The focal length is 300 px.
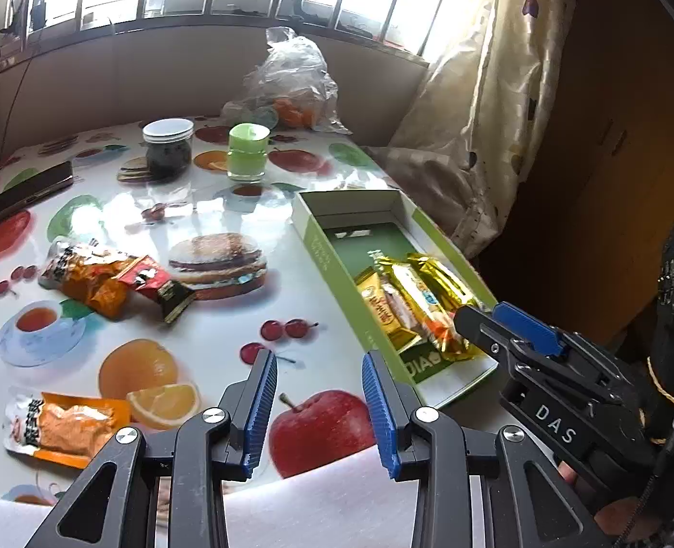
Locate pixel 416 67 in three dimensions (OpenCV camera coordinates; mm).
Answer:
(227, -563, 648)

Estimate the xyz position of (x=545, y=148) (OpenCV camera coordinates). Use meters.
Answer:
(0.618, -0.371, 0.656)

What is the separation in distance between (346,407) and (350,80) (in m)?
0.701

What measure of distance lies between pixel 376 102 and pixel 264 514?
822 millimetres

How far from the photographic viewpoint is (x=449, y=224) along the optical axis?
68.0 cm

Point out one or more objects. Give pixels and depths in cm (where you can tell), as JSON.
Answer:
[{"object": "clear plastic bag", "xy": [290, 85]}, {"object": "green jar", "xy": [248, 153], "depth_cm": 33.1}, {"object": "phone", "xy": [30, 191]}, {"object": "curtain", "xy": [488, 104], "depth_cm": 55.2}, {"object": "red pack", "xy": [155, 283], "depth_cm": 19.7}, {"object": "orange snack pack", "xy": [64, 422]}]

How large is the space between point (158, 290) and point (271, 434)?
13.4 centimetres

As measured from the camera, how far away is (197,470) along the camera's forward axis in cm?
5.2

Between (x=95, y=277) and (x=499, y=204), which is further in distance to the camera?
(x=499, y=204)

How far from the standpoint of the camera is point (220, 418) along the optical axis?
0.073 metres

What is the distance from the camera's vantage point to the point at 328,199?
326 mm

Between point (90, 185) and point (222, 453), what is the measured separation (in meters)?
0.399

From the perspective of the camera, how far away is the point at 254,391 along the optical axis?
0.292ft

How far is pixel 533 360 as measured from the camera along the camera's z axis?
0.110 meters

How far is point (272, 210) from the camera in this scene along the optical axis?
0.331 m

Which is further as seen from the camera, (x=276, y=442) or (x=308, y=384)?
(x=308, y=384)

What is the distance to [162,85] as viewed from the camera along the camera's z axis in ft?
1.407

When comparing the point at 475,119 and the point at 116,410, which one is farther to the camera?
the point at 475,119
